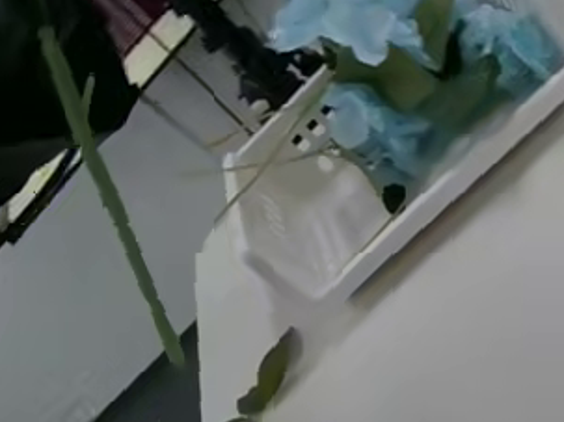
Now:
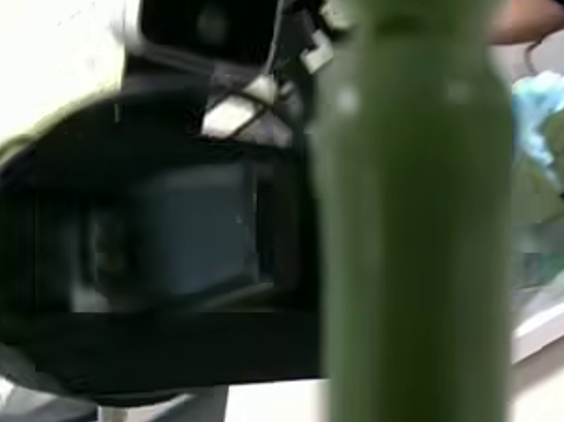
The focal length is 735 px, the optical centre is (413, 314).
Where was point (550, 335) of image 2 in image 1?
[445, 200]
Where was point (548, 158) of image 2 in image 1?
[418, 43]
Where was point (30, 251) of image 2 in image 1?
out of view
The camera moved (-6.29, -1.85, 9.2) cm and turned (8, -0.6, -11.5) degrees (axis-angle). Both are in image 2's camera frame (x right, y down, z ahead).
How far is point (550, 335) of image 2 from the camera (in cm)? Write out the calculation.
In image 1: (445, 200)
Lens distortion: small
Corrected for the turn = (445, 200) rotated by (-8, 0.6, 11.5) degrees = (464, 312)
Parallax in x = 464 - 550 = -86 px
Pixels from centre = 464 - 413 = 51 px
Depth = (focal length * move right - pixels from centre * move ahead) / parallax = (735 * (-6.29) - 51 * 9.2) / (-86) = (-4623.15 - 469.2) / (-86) = -5092.35 / (-86) = 59.2 cm
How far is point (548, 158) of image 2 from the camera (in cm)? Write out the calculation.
In image 1: (418, 43)
Lens distortion: small
Corrected for the turn = (418, 43) rotated by (-8, 0.6, 11.5) degrees = (467, 161)
Parallax in x = 467 - 548 = -81 px
Pixels from centre = 467 - 413 = 54 px
Depth = (focal length * move right - pixels from centre * move ahead) / parallax = (735 * (-6.29) - 54 * 9.2) / (-81) = (-4623.15 - 496.8) / (-81) = -5119.95 / (-81) = 63.2 cm
